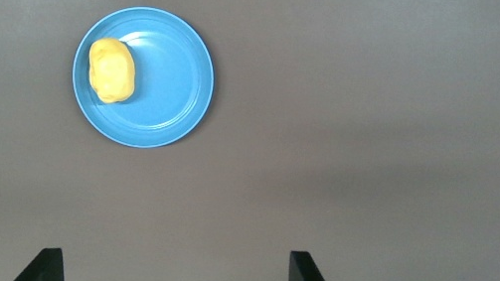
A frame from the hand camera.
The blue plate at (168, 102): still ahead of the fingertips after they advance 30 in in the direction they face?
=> no
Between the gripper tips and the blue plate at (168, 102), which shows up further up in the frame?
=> the blue plate at (168, 102)
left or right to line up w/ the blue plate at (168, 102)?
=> left
